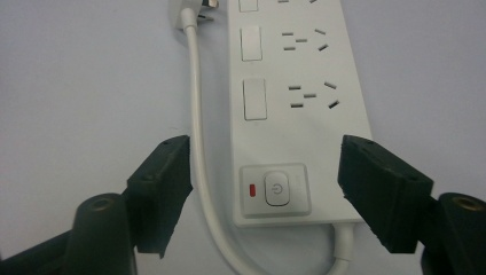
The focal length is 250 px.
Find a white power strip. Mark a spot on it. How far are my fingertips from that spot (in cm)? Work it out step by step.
Where the fingertips would meet: at (262, 151), depth ≈ 11.2 cm
White power strip: at (297, 104), depth ≈ 15.7 cm
Ahead = object depth - fingertip depth = 15.7 - 11.2 = 4.5 cm
Right of the fingertips ≈ 2.6 cm
Down from the fingertips ≈ -2.7 cm
Total distance = √(ahead² + right² + down²) = √(4.5² + 2.6² + (-2.7)²) = 5.9 cm
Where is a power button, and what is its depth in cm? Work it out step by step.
Position in the image: (277, 194)
Edge pixels: (277, 172), (277, 205)
Apparent size = 205 - 172 = 33 px
Physical size ≈ 1.8 cm
Distance from the camera = focal length × physical size / apparent size = 250 × 1.8 / 33 = 13.6 cm
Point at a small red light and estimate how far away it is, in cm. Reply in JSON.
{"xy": [252, 186], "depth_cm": 13.9}
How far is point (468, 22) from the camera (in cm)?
20.2
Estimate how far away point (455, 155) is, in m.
0.165
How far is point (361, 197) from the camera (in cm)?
8.2
